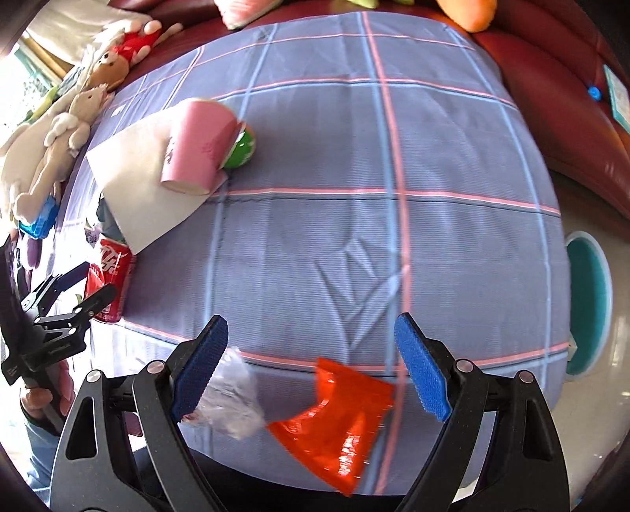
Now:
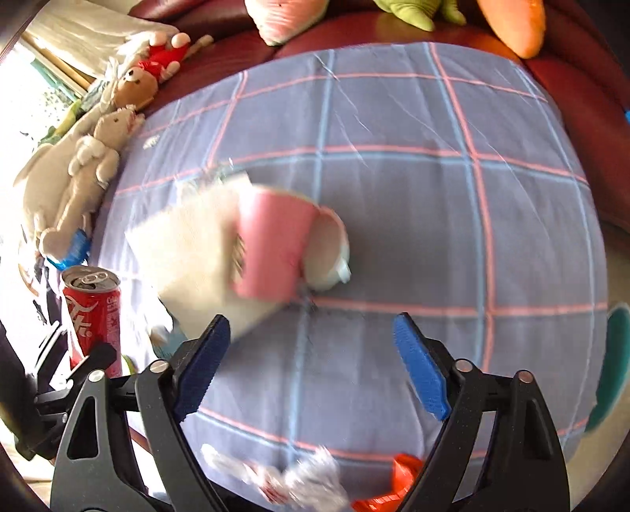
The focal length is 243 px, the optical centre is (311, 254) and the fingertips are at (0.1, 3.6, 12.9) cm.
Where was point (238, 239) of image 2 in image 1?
[169, 140]
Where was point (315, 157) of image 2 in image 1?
[244, 94]
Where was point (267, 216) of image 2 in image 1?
[193, 116]
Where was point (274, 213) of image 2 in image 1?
[198, 114]
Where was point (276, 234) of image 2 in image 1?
[198, 130]
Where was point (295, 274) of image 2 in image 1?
[213, 165]
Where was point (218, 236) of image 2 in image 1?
[156, 148]
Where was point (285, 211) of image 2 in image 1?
[207, 113]
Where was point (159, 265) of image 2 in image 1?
[108, 173]
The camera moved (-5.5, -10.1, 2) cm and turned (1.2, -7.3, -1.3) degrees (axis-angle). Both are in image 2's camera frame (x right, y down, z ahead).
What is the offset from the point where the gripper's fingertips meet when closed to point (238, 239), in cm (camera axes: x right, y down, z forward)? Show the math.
In image 1: (169, 140)
Lens distortion: too large to triangulate
Depth by eye ≈ 19.1 cm
Right of the camera ≈ -5.9 cm
Down from the camera ≈ -1.2 cm
Offset = (right, down, depth) - fingertips = (-5.9, -1.2, 19.1) - (0.1, 3.6, 12.9) = (-6.0, -4.8, 6.2) cm
Between the fingers? no
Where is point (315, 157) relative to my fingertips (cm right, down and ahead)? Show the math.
In image 1: (244, 94)
Lens distortion: too large to triangulate
Depth by eye ≈ 26.0 cm
Right of the camera ≈ 0.4 cm
Down from the camera ≈ -11.1 cm
Offset = (right, down, depth) - fingertips = (0.4, -11.1, 26.0) - (0.1, 3.6, 12.9) = (0.3, -14.7, 13.1) cm
Between the fingers? no
